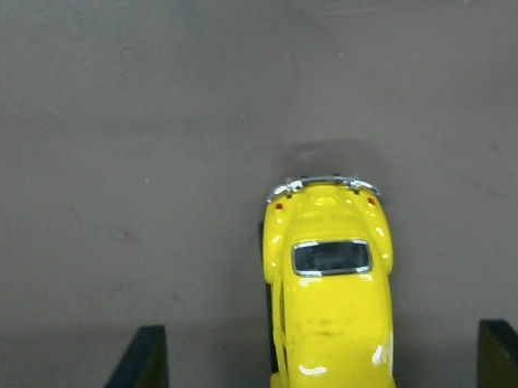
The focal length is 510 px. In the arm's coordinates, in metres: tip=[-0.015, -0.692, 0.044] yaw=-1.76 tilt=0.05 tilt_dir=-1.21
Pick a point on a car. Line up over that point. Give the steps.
Car: pixel (328, 327)
Spot straight below the gripper: (317, 330)
Offset right in the picture ≈ 0.004 m
Offset up in the picture ≈ 0.001 m
Picture right, in the arm's axes = (cos(yaw), sin(yaw)) = (cos(-1.76), sin(-1.76)) = (-0.188, -0.982)
Picture up, in the arm's axes = (-sin(yaw), cos(yaw)) = (0.982, -0.188)
Move = offset right × picture right + offset up × picture up = 0.004 × (-0.188, -0.982) + 0.001 × (0.982, -0.188) = (0.000, -0.004) m
New position = tip + move = (-0.015, -0.692) + (0.000, -0.004) = (-0.015, -0.696) m
Length of the move = √(0.000² + (-0.004)²) = 0.004 m
Already lined up (within 0.02 m)? 0.004 < 0.02, so yes
